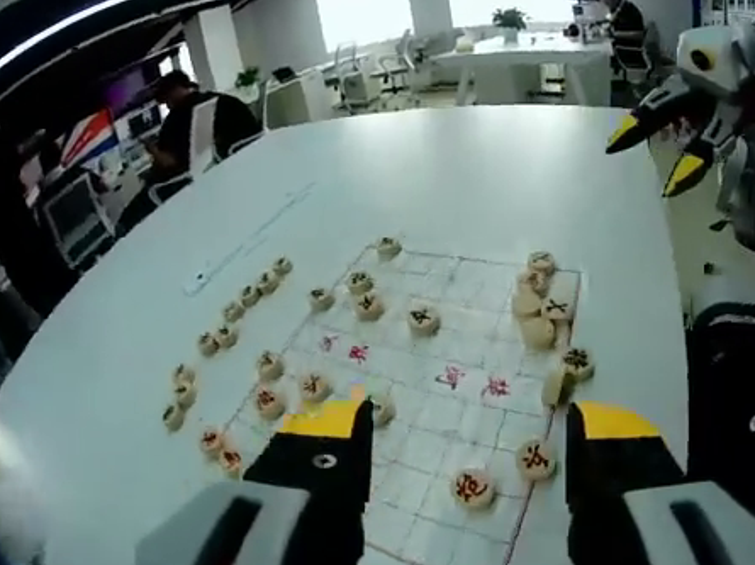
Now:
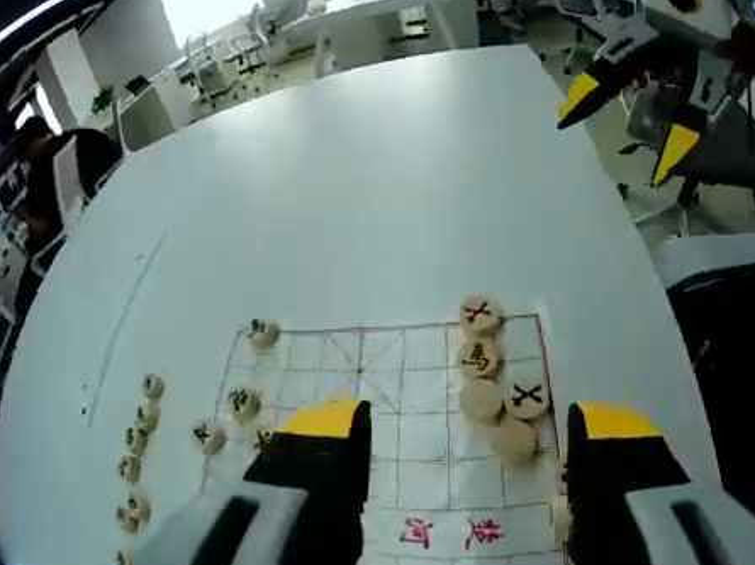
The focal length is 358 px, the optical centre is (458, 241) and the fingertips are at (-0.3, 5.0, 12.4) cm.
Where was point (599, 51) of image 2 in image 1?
[644, 100]
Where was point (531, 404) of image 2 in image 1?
[558, 312]
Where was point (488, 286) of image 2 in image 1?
[551, 248]
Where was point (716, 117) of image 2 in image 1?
[721, 150]
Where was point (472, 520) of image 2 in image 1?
[492, 377]
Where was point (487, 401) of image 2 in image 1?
[529, 304]
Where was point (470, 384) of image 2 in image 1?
[521, 294]
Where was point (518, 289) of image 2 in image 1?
[572, 255]
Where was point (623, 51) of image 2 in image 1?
[660, 101]
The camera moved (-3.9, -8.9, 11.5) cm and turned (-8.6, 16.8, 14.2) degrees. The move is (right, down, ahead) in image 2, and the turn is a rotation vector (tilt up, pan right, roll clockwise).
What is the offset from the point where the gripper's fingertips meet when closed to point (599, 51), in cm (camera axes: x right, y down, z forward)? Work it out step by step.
Same point in image 1: (644, 100)
Lens distortion: too large to triangulate
Depth ~ 24.0 cm
Right of the camera ~ 11.2 cm
Down from the camera ~ -15.1 cm
Offset = (right, down, depth) - fingertips = (11.2, -15.1, 24.0) - (-0.3, 5.0, 12.4) = (11.5, -20.1, 11.6) cm
Is that point where the fingertips would close? no
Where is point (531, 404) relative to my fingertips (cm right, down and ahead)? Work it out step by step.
Same point in image 1: (558, 312)
Lens distortion: too large to triangulate
Depth ~ 18.6 cm
Right of the camera ~ 4.2 cm
Down from the camera ~ 9.3 cm
Offset = (right, down, depth) - fingertips = (4.2, 9.3, 18.6) - (-0.3, 5.0, 12.4) = (4.5, 4.3, 6.2) cm
Is that point where the fingertips would close? no
